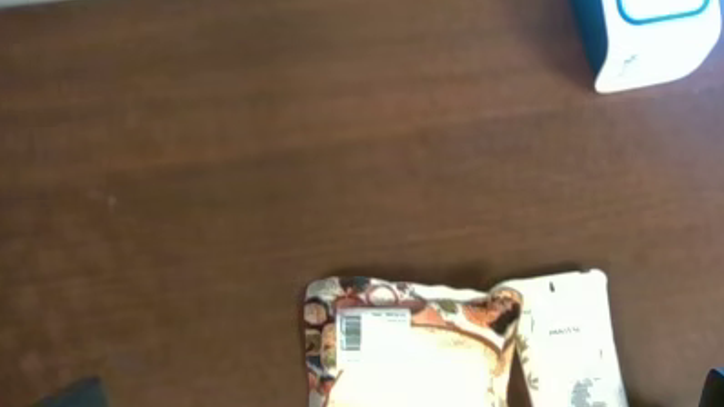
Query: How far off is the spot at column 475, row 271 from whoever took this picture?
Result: 0.425 m, roughly.
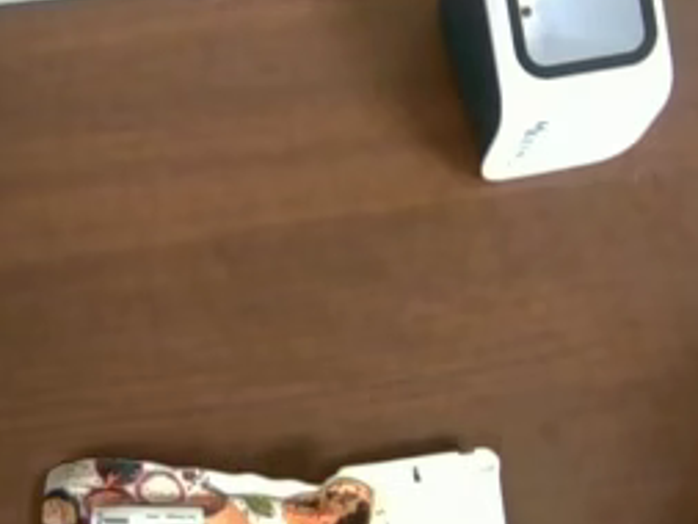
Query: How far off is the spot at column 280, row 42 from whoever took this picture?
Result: 0.504 m, roughly.
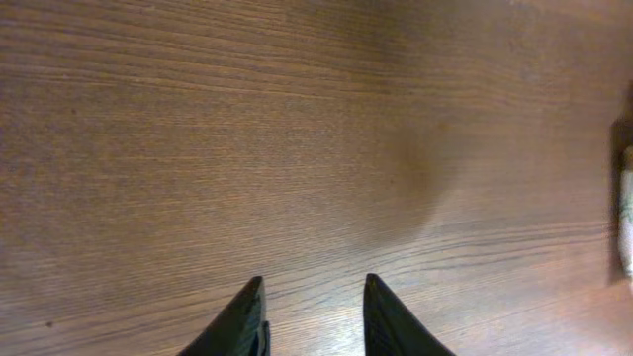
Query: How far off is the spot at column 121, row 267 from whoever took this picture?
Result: 0.207 m, roughly.
